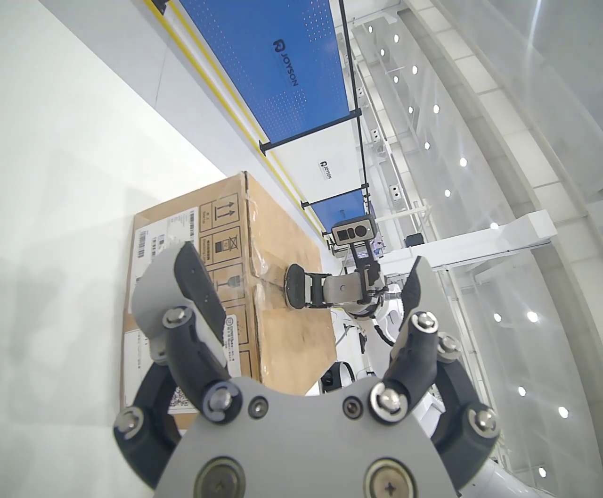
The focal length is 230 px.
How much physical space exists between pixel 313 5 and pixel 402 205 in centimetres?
639.7

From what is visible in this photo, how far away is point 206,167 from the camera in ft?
1.476

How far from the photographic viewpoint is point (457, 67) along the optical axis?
18.102ft

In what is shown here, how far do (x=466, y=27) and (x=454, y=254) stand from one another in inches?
242.63

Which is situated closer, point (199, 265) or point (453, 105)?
point (199, 265)

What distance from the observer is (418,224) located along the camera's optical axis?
23.441 feet

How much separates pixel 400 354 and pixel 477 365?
8.610m

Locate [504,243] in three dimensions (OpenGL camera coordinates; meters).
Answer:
(4.696, 0.127, -5.136)

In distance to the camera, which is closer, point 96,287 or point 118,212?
point 96,287

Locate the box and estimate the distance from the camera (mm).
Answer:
(221, 264), 215 mm

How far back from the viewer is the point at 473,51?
547.0 centimetres

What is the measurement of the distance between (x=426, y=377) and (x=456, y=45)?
8.799 meters

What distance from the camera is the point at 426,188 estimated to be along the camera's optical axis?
6880 millimetres

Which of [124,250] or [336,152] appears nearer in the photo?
[124,250]

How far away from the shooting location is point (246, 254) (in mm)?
210

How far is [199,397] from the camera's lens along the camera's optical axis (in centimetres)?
6.3

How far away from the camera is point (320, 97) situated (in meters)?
2.089

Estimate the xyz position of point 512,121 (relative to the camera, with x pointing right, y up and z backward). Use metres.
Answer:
(4.909, 3.039, -4.979)
